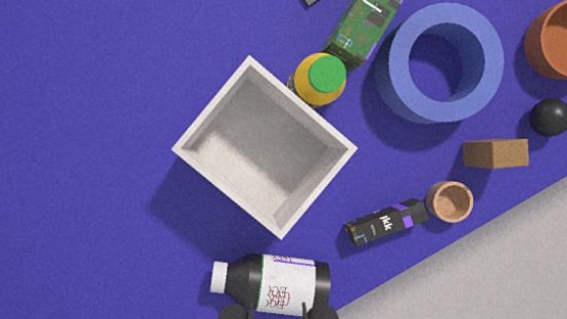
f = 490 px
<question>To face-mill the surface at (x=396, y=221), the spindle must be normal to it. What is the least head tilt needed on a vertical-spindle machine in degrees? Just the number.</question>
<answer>0</answer>
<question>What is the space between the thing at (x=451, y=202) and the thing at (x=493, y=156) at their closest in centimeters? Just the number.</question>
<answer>2</answer>
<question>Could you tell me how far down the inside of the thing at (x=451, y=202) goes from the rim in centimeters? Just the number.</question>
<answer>2</answer>
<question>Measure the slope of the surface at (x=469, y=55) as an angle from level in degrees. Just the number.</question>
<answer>90</answer>
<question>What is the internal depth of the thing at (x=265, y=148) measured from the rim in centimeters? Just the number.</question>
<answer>9</answer>
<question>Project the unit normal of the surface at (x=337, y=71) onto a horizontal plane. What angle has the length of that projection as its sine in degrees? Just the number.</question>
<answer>0</answer>
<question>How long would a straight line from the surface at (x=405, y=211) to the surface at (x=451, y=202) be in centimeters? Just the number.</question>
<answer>7</answer>
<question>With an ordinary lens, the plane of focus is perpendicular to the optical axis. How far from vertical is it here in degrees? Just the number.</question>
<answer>84</answer>
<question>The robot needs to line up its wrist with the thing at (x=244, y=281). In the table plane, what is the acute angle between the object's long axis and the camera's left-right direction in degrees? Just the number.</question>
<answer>8</answer>
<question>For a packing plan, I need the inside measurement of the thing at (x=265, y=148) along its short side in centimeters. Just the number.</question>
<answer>9</answer>
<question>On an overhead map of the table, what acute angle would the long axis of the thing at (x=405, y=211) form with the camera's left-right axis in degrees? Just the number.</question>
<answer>20</answer>
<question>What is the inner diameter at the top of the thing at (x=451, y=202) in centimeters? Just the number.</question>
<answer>4</answer>
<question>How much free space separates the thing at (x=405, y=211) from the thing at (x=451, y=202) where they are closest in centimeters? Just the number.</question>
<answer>1</answer>
